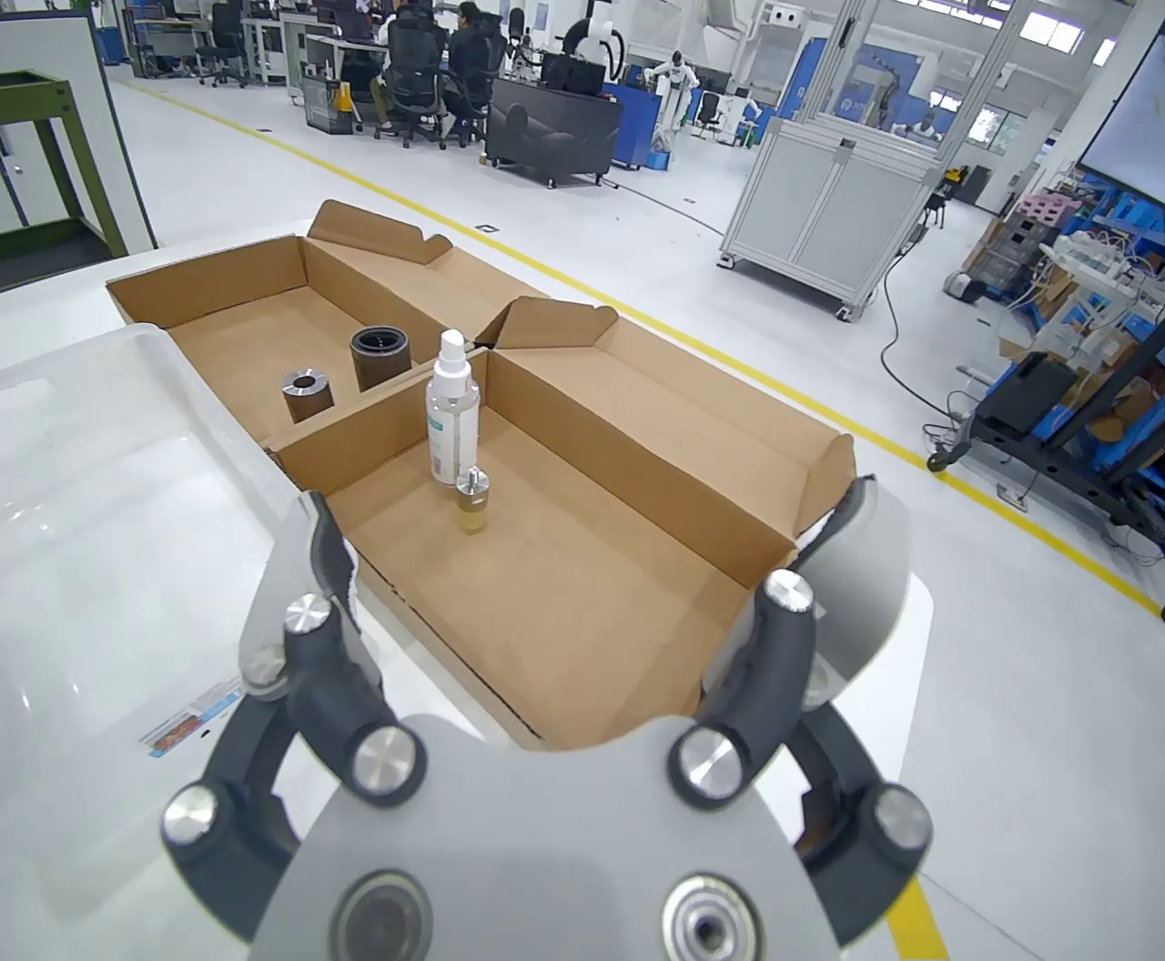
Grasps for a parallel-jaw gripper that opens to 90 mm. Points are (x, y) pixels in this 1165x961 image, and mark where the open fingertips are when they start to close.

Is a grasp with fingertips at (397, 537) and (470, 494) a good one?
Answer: No

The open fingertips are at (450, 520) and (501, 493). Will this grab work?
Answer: Yes

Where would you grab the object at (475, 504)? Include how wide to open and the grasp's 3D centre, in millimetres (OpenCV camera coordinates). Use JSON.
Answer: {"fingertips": [[443, 501], [501, 501]], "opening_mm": 45, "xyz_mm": [-79, 33, 351]}

